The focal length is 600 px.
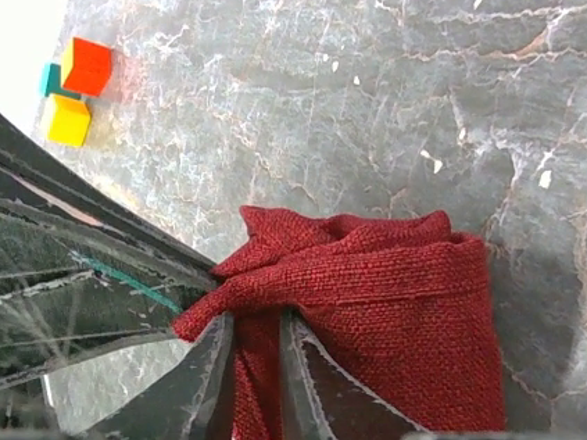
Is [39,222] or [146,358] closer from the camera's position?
[39,222]

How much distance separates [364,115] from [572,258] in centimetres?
8.1

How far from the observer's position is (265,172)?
0.227 metres

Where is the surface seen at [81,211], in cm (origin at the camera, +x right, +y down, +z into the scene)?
(-5.0, -0.2, 13.9)

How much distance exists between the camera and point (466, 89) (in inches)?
6.22

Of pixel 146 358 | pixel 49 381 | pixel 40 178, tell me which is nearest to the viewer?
pixel 40 178

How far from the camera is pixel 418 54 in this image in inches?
6.84

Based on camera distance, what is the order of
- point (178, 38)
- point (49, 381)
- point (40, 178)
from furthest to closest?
point (49, 381) → point (178, 38) → point (40, 178)

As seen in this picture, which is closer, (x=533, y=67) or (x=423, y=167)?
(x=533, y=67)

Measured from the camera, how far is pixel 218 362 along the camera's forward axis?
108mm

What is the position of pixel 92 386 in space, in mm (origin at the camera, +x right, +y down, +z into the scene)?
(-118, 97, 340)

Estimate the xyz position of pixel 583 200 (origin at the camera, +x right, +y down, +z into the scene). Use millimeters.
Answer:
(60, -4, 129)

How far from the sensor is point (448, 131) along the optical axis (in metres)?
0.161

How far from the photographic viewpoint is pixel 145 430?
0.245ft

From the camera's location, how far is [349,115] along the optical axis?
19.4 centimetres

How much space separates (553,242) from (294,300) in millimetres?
58

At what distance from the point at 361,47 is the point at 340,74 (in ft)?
0.036

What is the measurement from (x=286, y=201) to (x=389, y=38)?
64mm

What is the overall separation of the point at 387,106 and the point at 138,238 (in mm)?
84

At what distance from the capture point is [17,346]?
0.147m

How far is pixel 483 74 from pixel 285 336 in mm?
83

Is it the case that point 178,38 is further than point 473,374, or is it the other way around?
point 178,38

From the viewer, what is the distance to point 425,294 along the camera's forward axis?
12.8 cm
